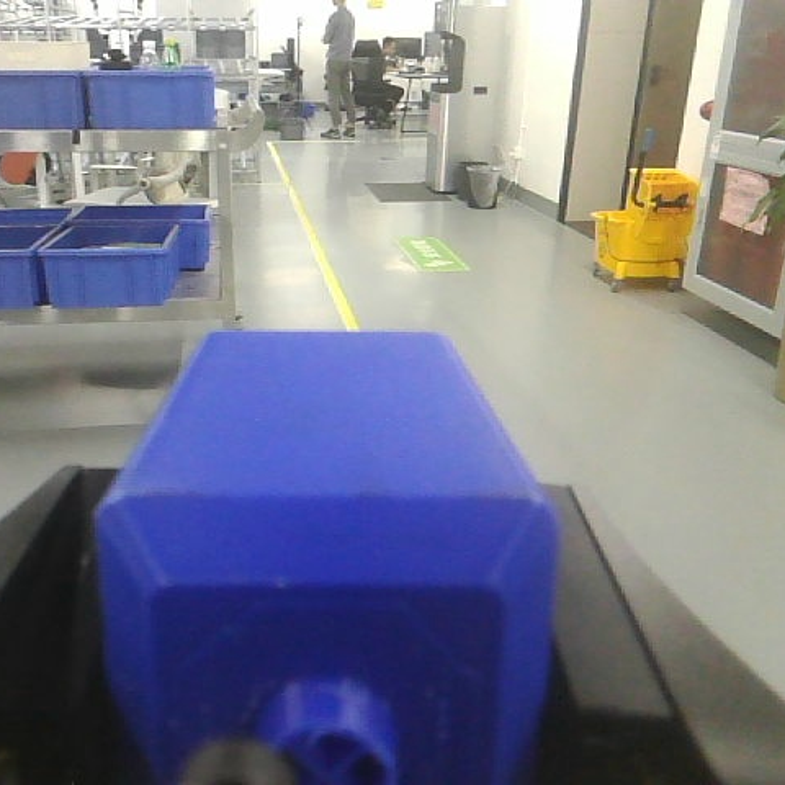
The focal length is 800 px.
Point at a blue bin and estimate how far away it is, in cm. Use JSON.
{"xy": [326, 527], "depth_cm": 7.5}
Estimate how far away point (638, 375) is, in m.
2.905
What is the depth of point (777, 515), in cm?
205.2
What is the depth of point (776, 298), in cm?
294.9
